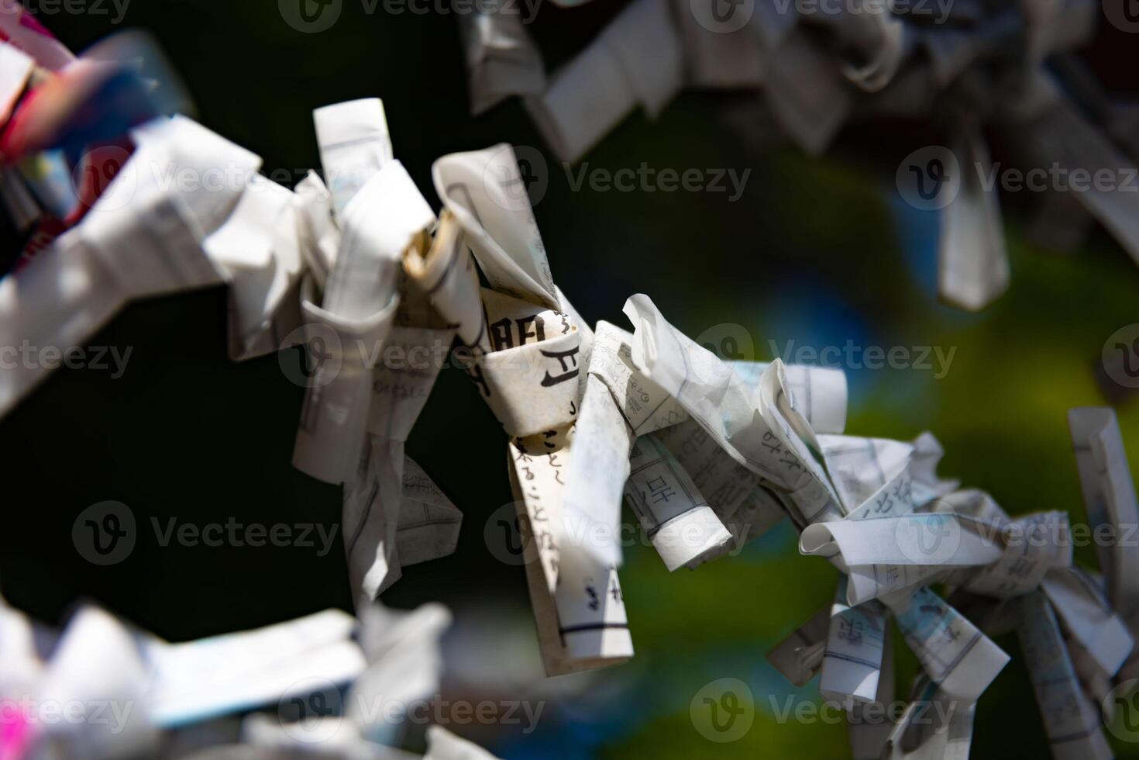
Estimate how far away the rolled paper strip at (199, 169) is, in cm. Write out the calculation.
Edge pixels: (156, 123), (223, 223)
Real size ≈ 2.3 cm
Apparent size = √((223 − 156)² + (223 − 123)²) = 120 px
Focal length ≈ 6530 px
Depth = focal length × real size ÷ apparent size = 6530 × 2.3 ÷ 120 = 125.2 cm
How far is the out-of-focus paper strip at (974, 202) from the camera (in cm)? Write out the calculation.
Edge pixels: (973, 119), (973, 310)
Real size ≈ 4.1 cm
Apparent size = 310 − 119 = 191 px
Depth = focal length × real size ÷ apparent size = 6530 × 4.1 ÷ 191 = 140.2 cm
